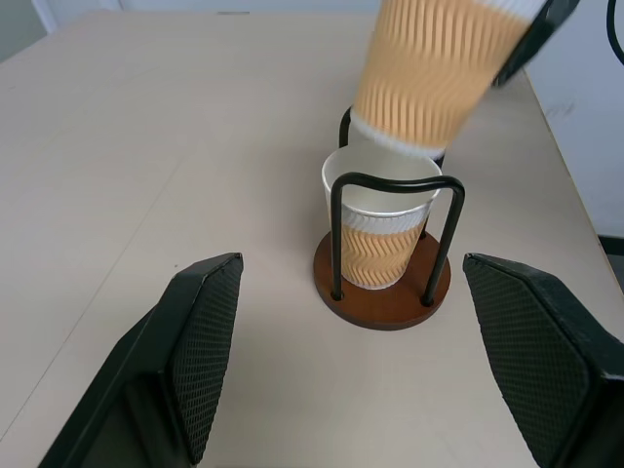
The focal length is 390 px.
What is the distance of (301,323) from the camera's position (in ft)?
0.911

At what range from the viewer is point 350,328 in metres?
0.274

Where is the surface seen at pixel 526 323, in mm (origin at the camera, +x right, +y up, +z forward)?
(42, -17, 74)

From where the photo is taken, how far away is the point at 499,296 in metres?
0.086

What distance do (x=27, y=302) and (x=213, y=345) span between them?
12.02 inches

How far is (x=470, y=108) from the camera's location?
0.190 meters

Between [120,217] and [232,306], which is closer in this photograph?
[232,306]

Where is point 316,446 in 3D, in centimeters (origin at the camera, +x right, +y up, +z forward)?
(0.3, -12.4, 22.4)

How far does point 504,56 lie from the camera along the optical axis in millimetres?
169

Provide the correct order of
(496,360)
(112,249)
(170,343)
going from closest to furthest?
(170,343) < (496,360) < (112,249)

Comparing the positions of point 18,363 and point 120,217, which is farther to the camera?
point 120,217

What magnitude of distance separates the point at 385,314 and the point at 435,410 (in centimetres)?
6.7

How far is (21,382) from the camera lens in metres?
0.262

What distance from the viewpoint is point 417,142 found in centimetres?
20.1

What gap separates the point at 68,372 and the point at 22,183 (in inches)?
9.59

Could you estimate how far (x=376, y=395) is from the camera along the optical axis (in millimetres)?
243

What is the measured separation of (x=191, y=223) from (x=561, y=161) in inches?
14.51

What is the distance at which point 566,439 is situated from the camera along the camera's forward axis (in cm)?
6.4

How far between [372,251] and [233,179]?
0.194 m

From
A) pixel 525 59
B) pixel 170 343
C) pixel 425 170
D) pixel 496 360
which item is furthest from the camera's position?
pixel 425 170

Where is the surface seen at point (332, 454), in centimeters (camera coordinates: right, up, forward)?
(1.2, -12.8, 22.1)

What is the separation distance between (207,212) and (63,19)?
75.1 centimetres

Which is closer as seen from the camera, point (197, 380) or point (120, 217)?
point (197, 380)
